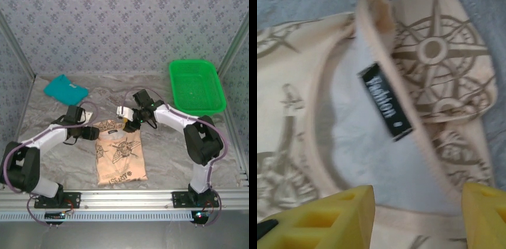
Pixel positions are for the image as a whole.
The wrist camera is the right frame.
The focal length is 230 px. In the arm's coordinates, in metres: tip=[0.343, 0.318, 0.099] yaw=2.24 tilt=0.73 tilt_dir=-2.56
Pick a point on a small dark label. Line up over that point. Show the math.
Small dark label: pixel (387, 101)
Where the gripper would land: (412, 188)
Error right in the picture ≈ -0.015 m
Error up in the picture ≈ 0.053 m
Picture right, in the arm's axes = (cos(yaw), sin(yaw)) = (cos(2.24), sin(2.24)) = (-0.620, 0.784)
Picture up, in the arm's axes = (-sin(yaw), cos(yaw)) = (-0.784, -0.620)
Move = error right × picture right + error up × picture up = -0.015 × (-0.620, 0.784) + 0.053 × (-0.784, -0.620) = (-0.032, -0.045) m
Goal = tip + move = (0.343, 0.318) + (-0.032, -0.045) = (0.311, 0.273) m
Distance to move = √((-0.032)² + (-0.045)²) = 0.055 m
Already lined up (within 0.02 m)? 0.055 ≥ 0.02, so no
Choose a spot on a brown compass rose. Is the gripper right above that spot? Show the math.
Brown compass rose: pixel (433, 49)
Where the gripper would land: (412, 188)
Error right in the picture ≈ 0.018 m
Error up in the picture ≈ 0.102 m
Picture right, in the arm's axes = (cos(yaw), sin(yaw)) = (cos(2.24), sin(2.24)) = (-0.620, 0.784)
Picture up, in the arm's axes = (-sin(yaw), cos(yaw)) = (-0.784, -0.620)
Move = error right × picture right + error up × picture up = 0.018 × (-0.620, 0.784) + 0.102 × (-0.784, -0.620) = (-0.091, -0.049) m
Goal = tip + move = (0.343, 0.318) + (-0.091, -0.049) = (0.252, 0.269) m
Distance to move = √((-0.091)² + (-0.049)²) = 0.103 m
Lined up (within 0.02 m)? 0.103 ≥ 0.02, so no
